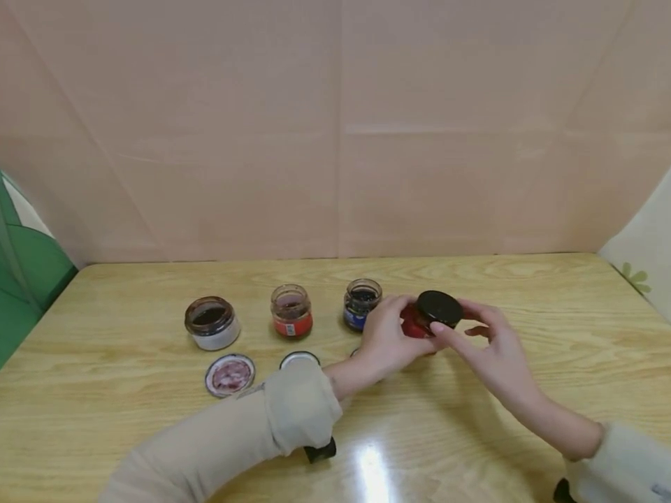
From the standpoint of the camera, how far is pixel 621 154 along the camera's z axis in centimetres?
49.1

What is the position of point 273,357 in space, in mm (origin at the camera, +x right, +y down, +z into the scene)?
(-88, 167, 470)

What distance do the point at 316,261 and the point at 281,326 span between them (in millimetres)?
201

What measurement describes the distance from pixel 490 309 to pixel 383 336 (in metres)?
0.130

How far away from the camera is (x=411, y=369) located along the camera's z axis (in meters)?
0.464

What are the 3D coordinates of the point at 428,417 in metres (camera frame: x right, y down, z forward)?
(0.116, 0.231, 0.413)

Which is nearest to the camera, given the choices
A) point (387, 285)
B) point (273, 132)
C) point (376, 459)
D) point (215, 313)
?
point (376, 459)

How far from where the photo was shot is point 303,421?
30.1 centimetres

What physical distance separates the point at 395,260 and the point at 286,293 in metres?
0.254

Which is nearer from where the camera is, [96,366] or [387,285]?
[96,366]

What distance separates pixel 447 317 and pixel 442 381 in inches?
4.40

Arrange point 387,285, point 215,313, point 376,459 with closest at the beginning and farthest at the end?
point 376,459
point 215,313
point 387,285

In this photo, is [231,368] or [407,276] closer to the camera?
[231,368]

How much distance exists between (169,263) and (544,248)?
72.8cm

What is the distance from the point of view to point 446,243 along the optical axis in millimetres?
620

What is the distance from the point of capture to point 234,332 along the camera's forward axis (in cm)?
49.3

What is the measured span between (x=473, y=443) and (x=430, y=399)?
6.8 centimetres

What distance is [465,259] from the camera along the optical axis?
2.099 feet

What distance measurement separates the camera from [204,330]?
46.0 cm

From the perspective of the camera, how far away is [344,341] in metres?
0.500

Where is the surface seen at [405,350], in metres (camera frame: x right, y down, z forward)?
(0.075, 0.118, 0.354)

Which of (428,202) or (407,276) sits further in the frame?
(407,276)

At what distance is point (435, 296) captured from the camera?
412 mm
